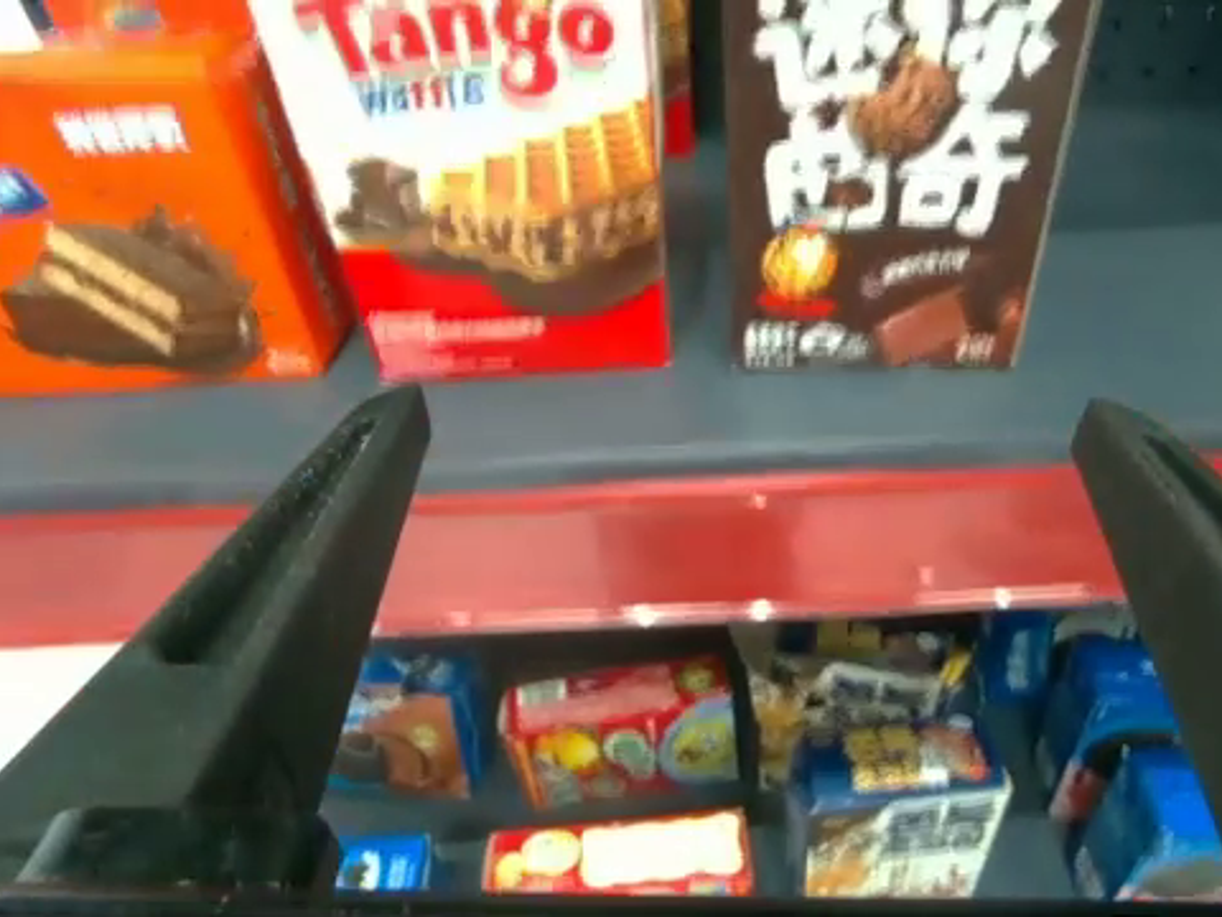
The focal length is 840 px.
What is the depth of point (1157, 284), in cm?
31.1
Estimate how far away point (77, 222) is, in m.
0.250
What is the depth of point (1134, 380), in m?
0.264
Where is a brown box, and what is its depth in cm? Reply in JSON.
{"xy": [902, 100], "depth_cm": 21.4}
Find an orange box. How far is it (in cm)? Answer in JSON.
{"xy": [105, 258], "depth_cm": 25.8}
